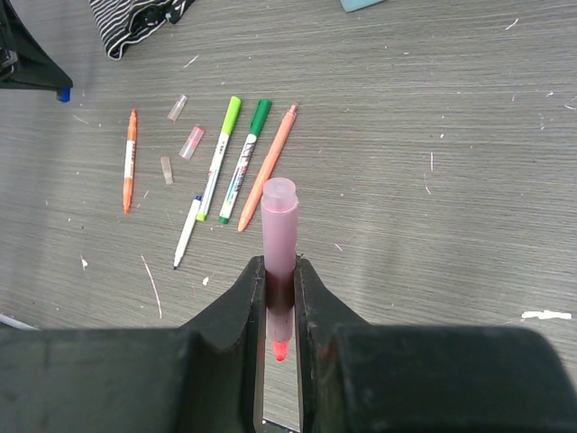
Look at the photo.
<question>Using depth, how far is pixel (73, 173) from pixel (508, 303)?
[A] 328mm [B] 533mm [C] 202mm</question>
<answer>B</answer>
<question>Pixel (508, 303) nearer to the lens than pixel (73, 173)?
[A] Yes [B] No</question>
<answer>A</answer>
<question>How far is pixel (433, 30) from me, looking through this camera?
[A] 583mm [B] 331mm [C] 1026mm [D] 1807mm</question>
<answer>B</answer>
